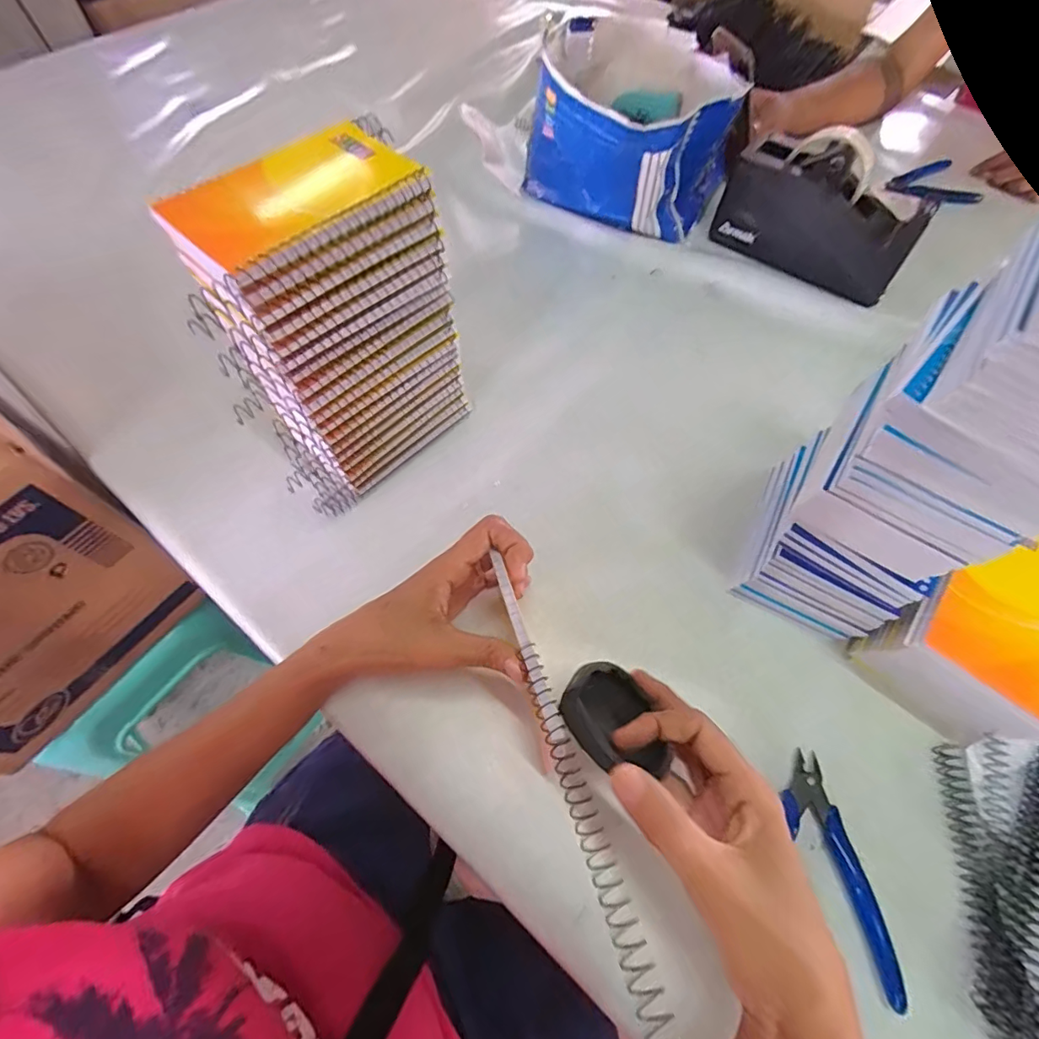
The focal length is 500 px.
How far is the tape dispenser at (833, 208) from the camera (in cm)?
53.9
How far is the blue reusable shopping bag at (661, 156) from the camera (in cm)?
58.7
